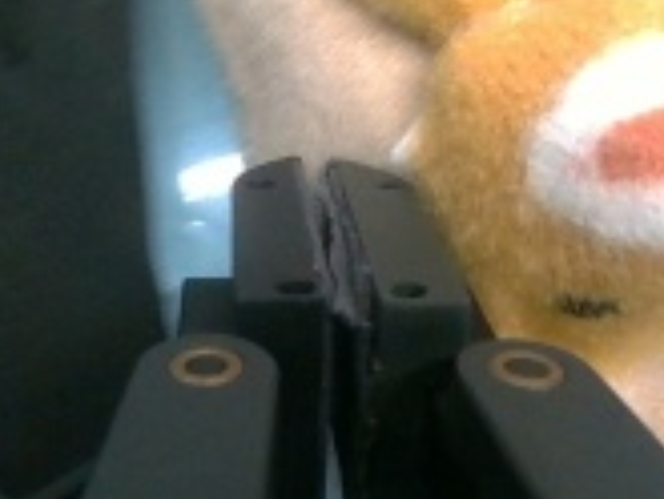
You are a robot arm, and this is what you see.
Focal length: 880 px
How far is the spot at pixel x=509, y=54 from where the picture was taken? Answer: 0.086 m
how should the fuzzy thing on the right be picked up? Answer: Gently squeeze its soft body and lift.
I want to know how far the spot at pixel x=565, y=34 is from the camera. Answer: 0.084 m
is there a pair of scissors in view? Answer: No, there aren't any scissors in view.
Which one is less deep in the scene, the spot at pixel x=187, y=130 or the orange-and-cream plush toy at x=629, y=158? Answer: the orange-and-cream plush toy at x=629, y=158
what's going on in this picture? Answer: A dark two-fingered gripper points at a light surface, with a fuzzy orange and white plush toy on the right.
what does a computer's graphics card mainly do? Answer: Renders images for the display.
